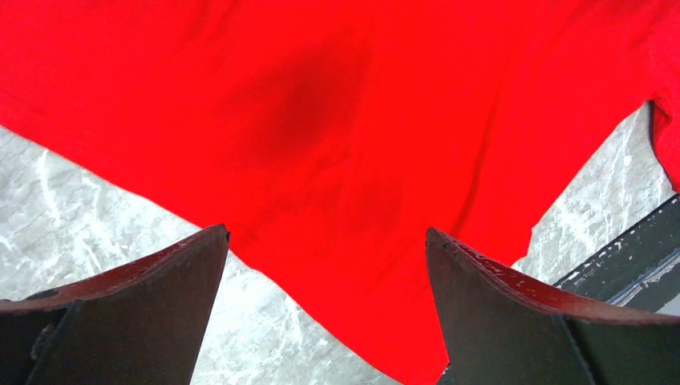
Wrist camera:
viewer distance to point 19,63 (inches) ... 8
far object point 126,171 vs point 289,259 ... point 289,259
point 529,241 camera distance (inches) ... 13
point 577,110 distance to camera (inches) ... 13
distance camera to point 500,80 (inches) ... 12
